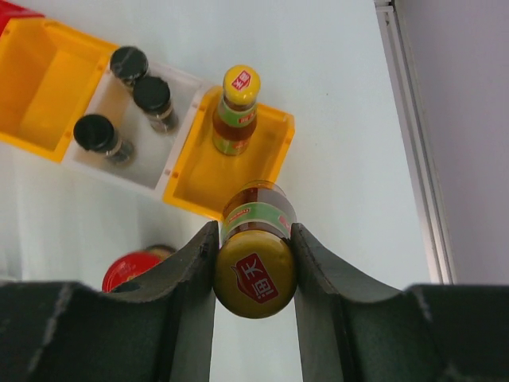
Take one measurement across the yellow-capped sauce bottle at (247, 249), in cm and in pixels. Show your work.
Real size ≈ 2.6 cm
Edges: (220, 249), (289, 249)
Size in pixels = 289 - 220 = 69 px
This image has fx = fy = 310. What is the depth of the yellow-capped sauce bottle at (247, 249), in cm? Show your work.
Distance from the camera = focal length · real size / size in pixels = 310 · 2.6 / 69 = 11.7 cm
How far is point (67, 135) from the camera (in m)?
0.354
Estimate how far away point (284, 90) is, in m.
0.478
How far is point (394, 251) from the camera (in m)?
0.474
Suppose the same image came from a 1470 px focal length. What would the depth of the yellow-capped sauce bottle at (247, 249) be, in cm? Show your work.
Distance from the camera = focal length · real size / size in pixels = 1470 · 2.6 / 69 = 55.4 cm
